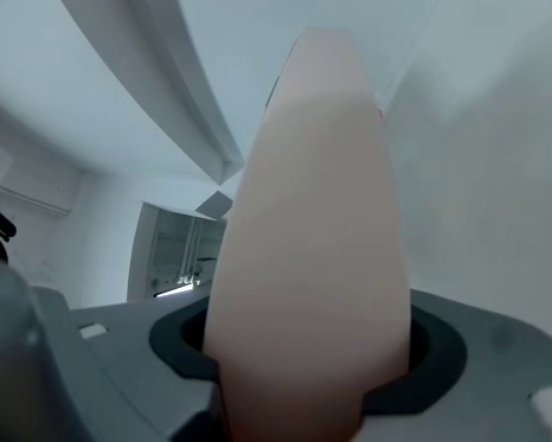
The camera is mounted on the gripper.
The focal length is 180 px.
Prompt: Is the point at (217, 102) nearer the camera than the point at (379, 212), or is it the reverse? Tell me briefly.
Response: The point at (379, 212), by the look of it.

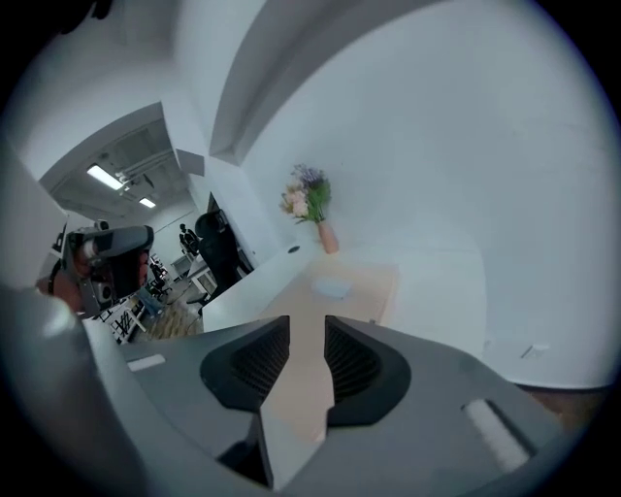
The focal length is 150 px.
Prompt: Is the point at (213, 252) nearer the camera than the point at (345, 284), or is it the reverse? Tell me briefly.
Response: The point at (345, 284), by the look of it.

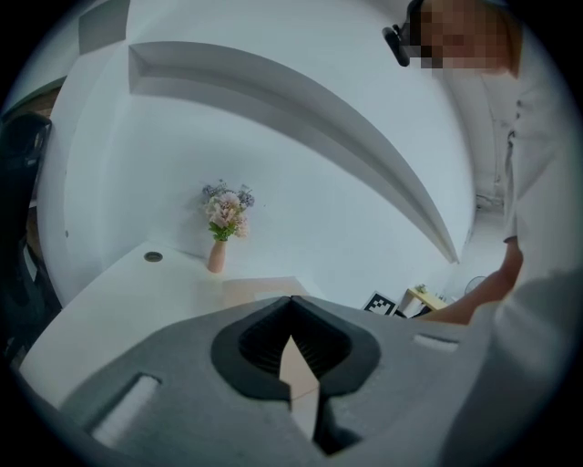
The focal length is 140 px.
Prompt: Is the point at (372, 257) nearer the camera than the point at (342, 153), or is it the reverse? Tell me briefly.
Response: The point at (342, 153), by the look of it.

